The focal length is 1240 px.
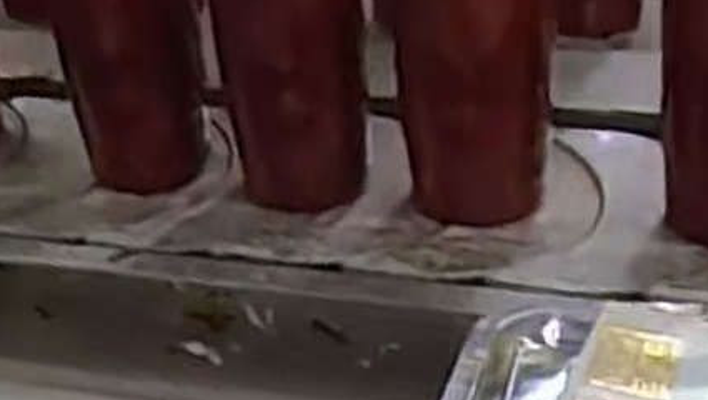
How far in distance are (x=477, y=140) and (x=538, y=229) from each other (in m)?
0.060

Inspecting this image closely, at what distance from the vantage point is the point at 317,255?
25.98 inches

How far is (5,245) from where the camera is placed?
0.675m

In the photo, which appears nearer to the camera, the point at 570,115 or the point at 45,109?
the point at 570,115

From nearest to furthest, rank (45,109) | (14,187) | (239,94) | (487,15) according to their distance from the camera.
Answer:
1. (487,15)
2. (239,94)
3. (14,187)
4. (45,109)

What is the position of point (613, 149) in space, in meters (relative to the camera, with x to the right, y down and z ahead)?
(0.153, -0.030, 0.735)

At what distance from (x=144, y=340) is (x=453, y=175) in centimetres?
18.9

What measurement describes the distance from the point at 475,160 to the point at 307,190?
9.9cm

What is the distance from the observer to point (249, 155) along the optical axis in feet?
2.321

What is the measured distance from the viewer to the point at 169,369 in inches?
25.73

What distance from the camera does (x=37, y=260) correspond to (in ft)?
2.169

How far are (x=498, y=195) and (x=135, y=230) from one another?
0.673 ft

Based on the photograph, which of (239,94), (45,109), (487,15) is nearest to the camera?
(487,15)

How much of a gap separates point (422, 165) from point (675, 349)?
0.676 ft

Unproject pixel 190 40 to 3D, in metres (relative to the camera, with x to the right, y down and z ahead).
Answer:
(-0.097, -0.095, 0.733)

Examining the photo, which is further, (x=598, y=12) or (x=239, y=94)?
(x=598, y=12)

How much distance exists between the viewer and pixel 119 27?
0.698 meters

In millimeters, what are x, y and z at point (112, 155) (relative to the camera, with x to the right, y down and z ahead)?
(-144, -26, 732)

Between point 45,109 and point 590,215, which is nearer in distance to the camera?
point 590,215

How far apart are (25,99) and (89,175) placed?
126 millimetres

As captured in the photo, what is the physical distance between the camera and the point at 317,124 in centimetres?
68.6

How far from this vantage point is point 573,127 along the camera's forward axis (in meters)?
0.755

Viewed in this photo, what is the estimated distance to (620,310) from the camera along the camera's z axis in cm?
53.8
